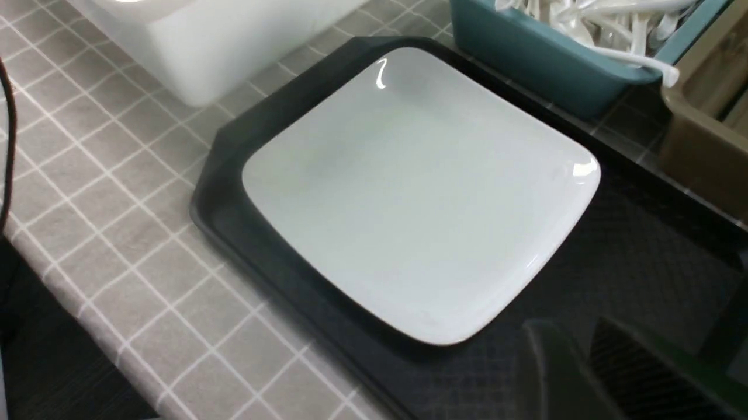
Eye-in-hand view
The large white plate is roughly 24.7 cm across.
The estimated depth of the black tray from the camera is 43.0 cm.
